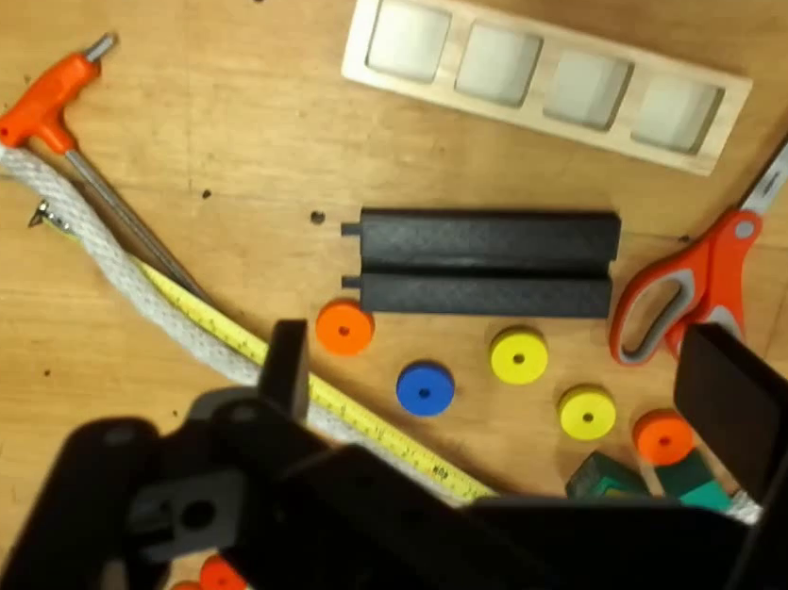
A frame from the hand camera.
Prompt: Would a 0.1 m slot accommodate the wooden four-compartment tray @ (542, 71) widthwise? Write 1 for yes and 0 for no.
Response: 1

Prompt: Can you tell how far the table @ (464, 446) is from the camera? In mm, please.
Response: 484 mm

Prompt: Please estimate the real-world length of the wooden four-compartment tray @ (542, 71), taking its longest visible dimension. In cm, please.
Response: 22.1 cm

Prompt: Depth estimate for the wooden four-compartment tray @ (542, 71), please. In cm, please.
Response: 38.5 cm

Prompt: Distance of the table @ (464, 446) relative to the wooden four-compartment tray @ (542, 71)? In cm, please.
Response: 25.8 cm

